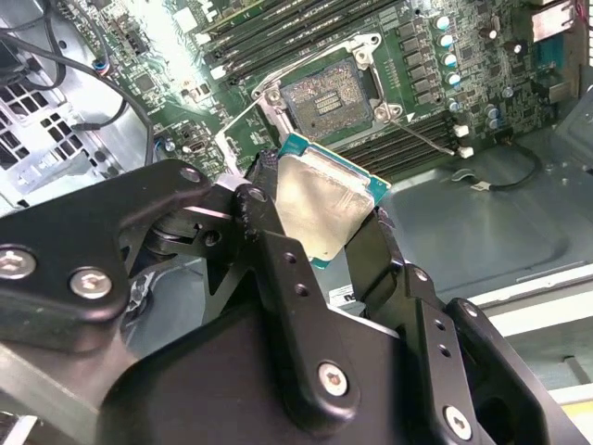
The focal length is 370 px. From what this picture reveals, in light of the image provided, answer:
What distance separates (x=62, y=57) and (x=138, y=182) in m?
0.23

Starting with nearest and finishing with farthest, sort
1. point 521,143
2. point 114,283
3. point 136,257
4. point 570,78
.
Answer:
point 114,283, point 136,257, point 570,78, point 521,143

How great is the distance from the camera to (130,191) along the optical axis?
85mm

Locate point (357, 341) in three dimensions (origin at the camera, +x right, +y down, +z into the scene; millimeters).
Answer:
(14, 27, 82)

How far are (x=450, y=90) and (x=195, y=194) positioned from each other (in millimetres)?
249

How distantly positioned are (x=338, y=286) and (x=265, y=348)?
19.7 cm

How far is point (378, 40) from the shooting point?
0.848 ft

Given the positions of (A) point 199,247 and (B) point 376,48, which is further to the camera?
(B) point 376,48

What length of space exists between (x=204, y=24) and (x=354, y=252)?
20.4 cm

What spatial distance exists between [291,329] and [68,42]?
12.18 inches

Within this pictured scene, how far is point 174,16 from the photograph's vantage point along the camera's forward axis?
253 mm

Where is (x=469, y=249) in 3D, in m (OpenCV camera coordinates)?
(0.115, 0.019, 0.241)

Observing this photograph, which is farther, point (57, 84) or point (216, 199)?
point (57, 84)

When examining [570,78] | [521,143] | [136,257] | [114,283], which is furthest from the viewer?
[521,143]

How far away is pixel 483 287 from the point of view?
21.1 centimetres

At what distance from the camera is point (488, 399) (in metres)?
0.09

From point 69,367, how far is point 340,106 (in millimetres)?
263

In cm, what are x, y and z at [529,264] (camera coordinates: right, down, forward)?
(13.8, 2.6, 21.4)

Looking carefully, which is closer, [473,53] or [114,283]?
[114,283]

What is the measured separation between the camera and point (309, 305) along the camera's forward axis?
7.5cm

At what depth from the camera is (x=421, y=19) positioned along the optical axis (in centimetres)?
25.0

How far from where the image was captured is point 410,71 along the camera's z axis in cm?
26.8

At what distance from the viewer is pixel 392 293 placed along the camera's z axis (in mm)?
114
